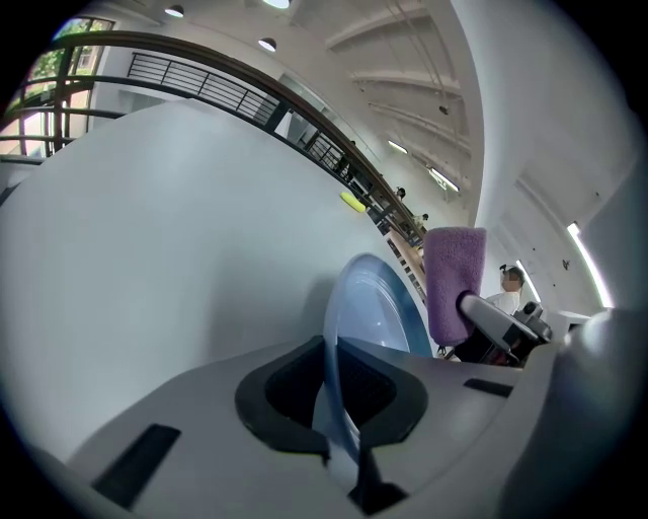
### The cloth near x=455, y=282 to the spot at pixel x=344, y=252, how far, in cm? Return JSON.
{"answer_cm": 22.1}

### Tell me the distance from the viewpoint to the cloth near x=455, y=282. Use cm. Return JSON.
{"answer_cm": 13.4}

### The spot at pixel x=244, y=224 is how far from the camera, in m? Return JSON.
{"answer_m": 0.180}

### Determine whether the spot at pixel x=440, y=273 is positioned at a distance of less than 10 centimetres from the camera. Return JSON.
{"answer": false}

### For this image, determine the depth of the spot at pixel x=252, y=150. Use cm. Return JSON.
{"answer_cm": 33.3}

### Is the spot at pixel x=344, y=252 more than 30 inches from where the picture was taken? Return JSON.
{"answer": false}

